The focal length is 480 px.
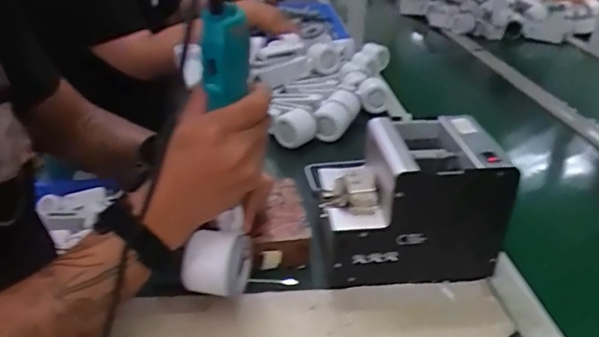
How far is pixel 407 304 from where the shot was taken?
49.7cm

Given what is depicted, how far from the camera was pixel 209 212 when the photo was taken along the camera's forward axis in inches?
16.79

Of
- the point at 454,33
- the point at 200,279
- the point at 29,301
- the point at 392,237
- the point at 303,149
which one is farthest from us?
the point at 454,33

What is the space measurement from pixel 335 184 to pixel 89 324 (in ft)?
0.914

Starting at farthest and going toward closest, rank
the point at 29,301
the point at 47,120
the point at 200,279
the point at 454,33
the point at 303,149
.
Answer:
the point at 454,33 → the point at 303,149 → the point at 47,120 → the point at 200,279 → the point at 29,301

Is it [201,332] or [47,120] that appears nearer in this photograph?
[201,332]

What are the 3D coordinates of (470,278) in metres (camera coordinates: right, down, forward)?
(0.186, 0.120, 0.521)

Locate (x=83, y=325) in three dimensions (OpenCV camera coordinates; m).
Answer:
(-0.161, 0.117, 0.357)

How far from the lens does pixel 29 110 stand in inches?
22.98

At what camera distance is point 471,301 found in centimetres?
50.0

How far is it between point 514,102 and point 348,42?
1.284 m

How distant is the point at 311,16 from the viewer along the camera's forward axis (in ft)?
4.275

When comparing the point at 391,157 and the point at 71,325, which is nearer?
the point at 71,325

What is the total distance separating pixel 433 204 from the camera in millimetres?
468

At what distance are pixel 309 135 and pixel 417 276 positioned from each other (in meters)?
0.328

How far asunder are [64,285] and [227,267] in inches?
5.34

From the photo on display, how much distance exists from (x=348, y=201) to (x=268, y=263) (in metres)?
0.113

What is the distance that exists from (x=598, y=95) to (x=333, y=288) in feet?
4.030

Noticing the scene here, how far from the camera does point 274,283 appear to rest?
0.509m

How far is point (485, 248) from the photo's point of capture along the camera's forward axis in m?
0.499

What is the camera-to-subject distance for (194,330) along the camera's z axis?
0.454m

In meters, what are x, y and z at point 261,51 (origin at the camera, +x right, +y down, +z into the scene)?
(-0.079, -0.242, 0.986)

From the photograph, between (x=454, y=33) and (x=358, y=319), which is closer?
(x=358, y=319)
